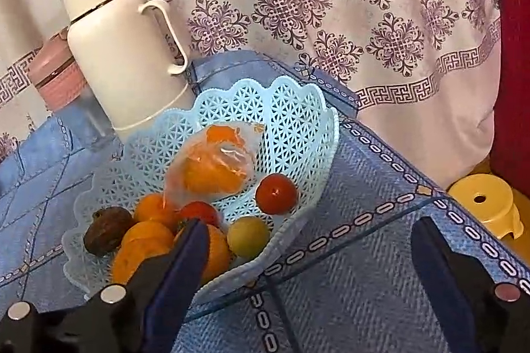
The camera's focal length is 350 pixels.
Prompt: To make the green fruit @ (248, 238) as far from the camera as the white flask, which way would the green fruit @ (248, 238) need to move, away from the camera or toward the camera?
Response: away from the camera

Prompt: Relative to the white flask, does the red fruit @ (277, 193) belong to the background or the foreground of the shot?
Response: the foreground

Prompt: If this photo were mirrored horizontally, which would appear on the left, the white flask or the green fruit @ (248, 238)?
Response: the green fruit

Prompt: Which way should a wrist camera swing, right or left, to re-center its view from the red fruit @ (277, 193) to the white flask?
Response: left

